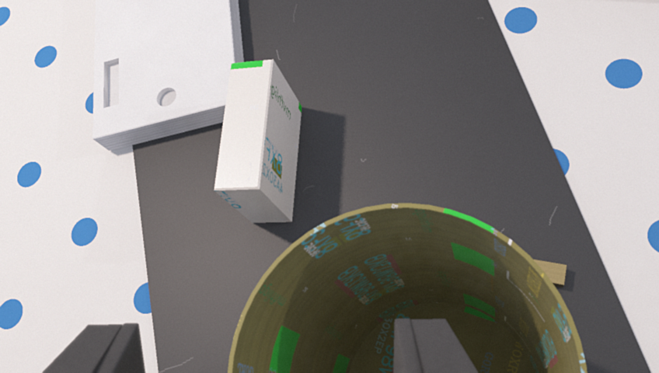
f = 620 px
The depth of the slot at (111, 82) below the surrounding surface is 0.4 centimeters.
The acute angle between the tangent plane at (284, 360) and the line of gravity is 0°.
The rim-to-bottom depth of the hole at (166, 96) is 0.4 centimeters.
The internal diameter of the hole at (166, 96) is 1.1 centimeters.
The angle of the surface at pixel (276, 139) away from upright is 0°.
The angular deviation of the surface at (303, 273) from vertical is 0°.
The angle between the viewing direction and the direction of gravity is 26°.
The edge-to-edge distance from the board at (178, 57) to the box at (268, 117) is 0.9 centimeters.
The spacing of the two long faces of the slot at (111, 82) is 0.9 centimeters.
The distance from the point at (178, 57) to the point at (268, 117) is 9.2 centimeters.
